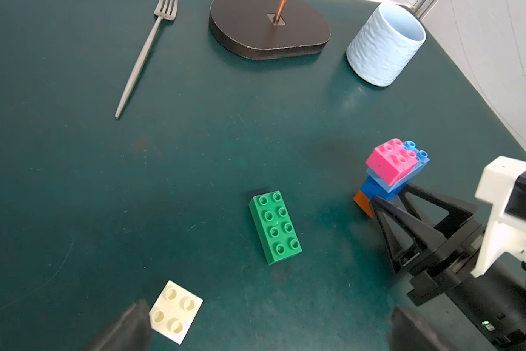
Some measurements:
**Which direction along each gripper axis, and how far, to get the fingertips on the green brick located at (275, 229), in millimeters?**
right by 4 mm, down by 62 mm and forward by 136 mm

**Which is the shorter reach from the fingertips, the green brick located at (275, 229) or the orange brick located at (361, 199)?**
the green brick

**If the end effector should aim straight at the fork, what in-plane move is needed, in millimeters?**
left by 147 mm and up by 130 mm

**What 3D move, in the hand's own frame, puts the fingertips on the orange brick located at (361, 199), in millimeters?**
right by 109 mm, down by 70 mm and forward by 203 mm

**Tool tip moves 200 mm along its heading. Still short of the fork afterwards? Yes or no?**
yes

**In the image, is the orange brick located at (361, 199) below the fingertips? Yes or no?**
no

